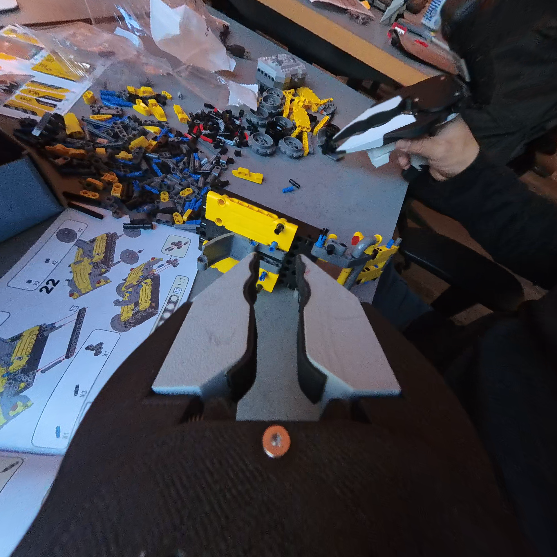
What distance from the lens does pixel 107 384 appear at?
0.065 metres

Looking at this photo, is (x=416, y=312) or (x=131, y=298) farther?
(x=416, y=312)

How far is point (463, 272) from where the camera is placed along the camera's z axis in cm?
37.5

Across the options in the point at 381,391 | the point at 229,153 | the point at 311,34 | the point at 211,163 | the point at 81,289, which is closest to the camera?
the point at 381,391

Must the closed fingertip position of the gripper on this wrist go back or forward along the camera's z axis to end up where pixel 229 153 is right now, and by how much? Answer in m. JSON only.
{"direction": "forward", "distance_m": 0.162}

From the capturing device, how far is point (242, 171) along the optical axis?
0.292m

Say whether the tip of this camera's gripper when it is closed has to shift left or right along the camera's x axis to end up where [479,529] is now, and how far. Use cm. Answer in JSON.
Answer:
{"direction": "right", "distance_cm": 3.4}

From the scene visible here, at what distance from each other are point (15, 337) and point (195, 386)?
0.170 m

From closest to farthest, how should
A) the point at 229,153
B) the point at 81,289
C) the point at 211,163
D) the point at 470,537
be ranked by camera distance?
the point at 470,537 → the point at 81,289 → the point at 211,163 → the point at 229,153

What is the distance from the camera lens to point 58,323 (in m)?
0.162

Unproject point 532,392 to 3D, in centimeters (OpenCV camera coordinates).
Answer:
(19.9, 8.9, 18.3)

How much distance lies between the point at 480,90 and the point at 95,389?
48.3 cm

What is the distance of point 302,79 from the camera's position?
0.458 m

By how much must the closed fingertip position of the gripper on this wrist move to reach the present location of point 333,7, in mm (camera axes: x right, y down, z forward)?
(128, -620, 395)

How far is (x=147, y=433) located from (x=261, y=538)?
0.033m

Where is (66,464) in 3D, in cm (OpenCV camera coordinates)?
(-4.5, 4.0, 5.0)

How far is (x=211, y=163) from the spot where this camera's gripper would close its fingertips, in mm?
204

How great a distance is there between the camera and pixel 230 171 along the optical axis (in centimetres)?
29.7

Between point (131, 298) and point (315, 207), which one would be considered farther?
point (315, 207)

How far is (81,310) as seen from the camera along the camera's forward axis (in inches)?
6.72

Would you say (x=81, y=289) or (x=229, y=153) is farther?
(x=229, y=153)

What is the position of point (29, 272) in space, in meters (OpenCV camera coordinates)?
(-0.188, -0.005, 0.176)

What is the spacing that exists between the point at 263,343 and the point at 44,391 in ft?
0.463

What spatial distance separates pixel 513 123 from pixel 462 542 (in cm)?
113.2

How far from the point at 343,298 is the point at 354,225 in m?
0.241

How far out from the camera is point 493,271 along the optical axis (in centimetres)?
38.5

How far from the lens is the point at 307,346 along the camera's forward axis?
76 mm
